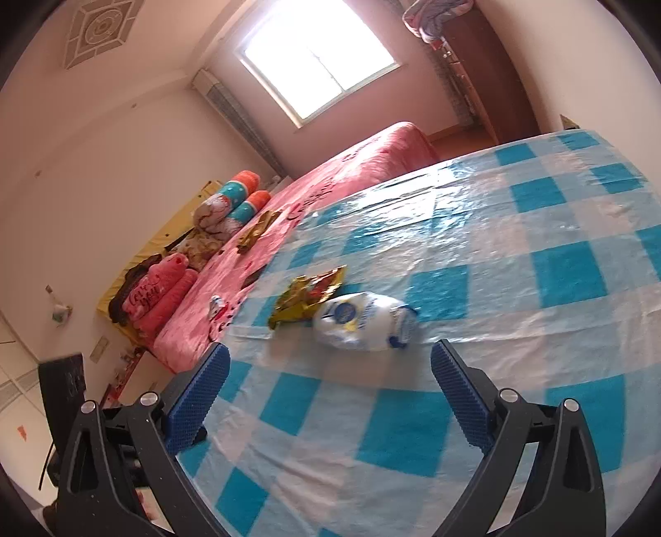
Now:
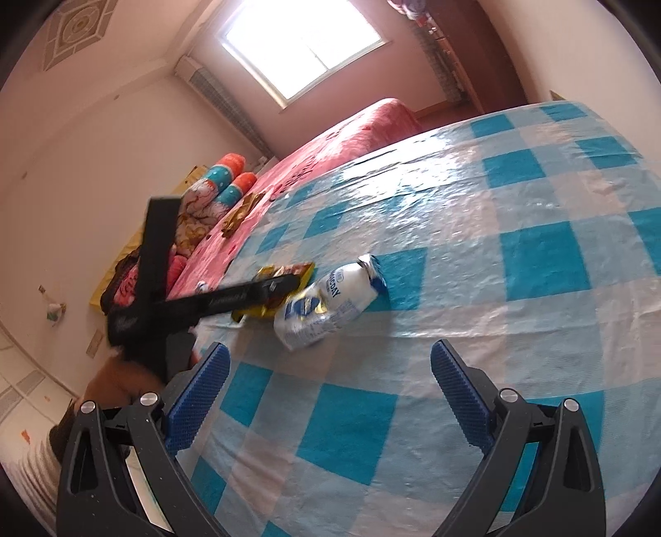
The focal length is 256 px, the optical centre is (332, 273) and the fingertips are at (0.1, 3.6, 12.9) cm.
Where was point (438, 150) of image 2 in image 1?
[468, 177]
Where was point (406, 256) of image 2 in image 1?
[450, 273]
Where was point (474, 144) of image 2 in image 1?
[501, 171]
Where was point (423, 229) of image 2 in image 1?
[463, 248]
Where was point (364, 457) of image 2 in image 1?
[426, 451]
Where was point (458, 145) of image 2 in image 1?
[486, 172]
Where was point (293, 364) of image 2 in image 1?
[344, 373]
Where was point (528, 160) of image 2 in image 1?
[550, 187]
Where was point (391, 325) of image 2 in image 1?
[442, 332]
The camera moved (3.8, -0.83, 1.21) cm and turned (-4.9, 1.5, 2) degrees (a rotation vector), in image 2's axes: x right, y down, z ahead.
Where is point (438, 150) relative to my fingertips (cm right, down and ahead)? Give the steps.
In image 1: (468, 177)
Lens distortion: too large to triangulate
Estimated depth ≈ 26.7 cm
Right of the camera ≈ 13.0 cm
Down from the camera ≈ -15.0 cm
From the fingertips = (right, down, depth) − fingertips = (13.0, -15.0, 26.7) − (0.1, 3.6, 12.9) = (12.9, -18.6, 13.8) cm
Between the fingers? no
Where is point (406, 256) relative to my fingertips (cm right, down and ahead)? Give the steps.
In image 1: (450, 273)
Lens distortion: too large to triangulate
Estimated depth ≈ 19.3 cm
Right of the camera ≈ 5.8 cm
Down from the camera ≈ -1.3 cm
From the fingertips = (right, down, depth) − fingertips = (5.8, -1.3, 19.3) − (0.1, 3.6, 12.9) = (5.7, -4.9, 6.4) cm
Between the fingers? no
